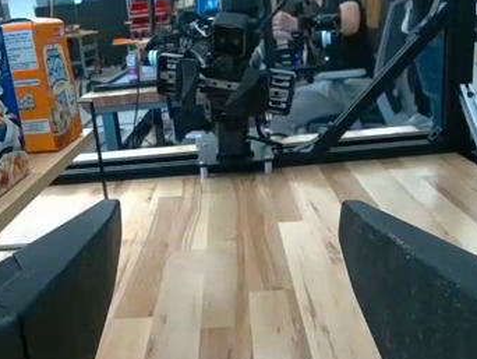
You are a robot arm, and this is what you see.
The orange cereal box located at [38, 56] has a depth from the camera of thirty-nine centimetres.
